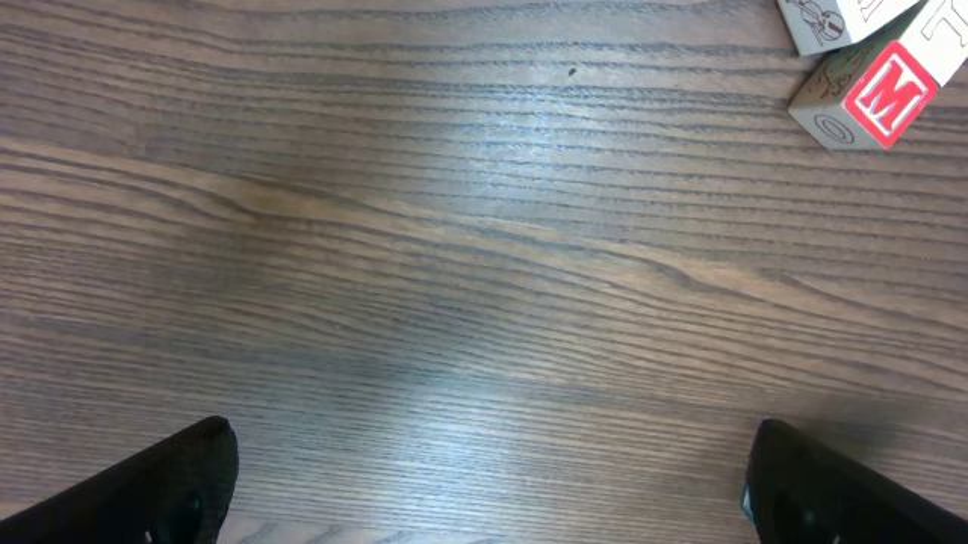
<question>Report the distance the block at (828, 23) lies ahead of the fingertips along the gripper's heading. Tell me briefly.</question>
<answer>The gripper's remaining advance to be level with the block at (828, 23) is 0.141 m.</answer>
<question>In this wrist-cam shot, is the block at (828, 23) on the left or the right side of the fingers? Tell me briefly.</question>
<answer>To reach the block at (828, 23), the hand has to go right.</answer>
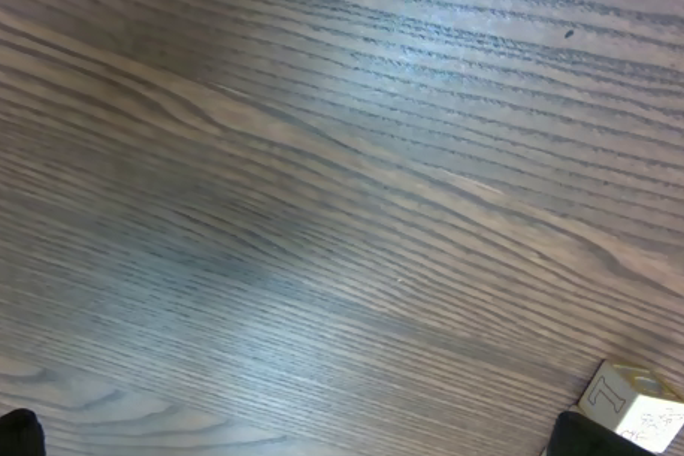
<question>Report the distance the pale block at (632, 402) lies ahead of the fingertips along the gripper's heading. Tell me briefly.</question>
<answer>The gripper's remaining advance to be level with the pale block at (632, 402) is 0.107 m.</answer>
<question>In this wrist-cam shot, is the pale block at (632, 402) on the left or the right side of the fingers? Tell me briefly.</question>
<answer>To reach the pale block at (632, 402), the hand has to go right.</answer>
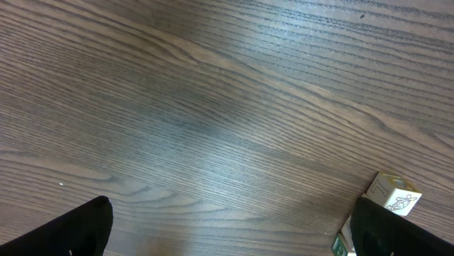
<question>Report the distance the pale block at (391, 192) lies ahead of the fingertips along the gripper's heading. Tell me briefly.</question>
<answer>The gripper's remaining advance to be level with the pale block at (391, 192) is 0.107 m.</answer>
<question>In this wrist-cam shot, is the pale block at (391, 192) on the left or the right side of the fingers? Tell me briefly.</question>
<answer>To reach the pale block at (391, 192), the hand has to go right.</answer>
